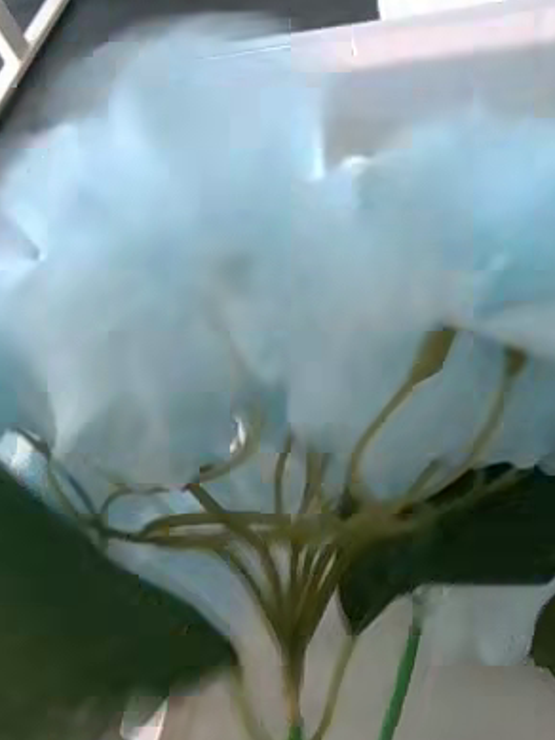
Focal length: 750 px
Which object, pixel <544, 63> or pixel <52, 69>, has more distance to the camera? Pixel <52, 69>.
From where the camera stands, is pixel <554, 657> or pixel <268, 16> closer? Pixel <554, 657>.
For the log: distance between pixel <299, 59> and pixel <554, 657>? 18.5 cm.
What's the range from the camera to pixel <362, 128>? 22.9 cm.
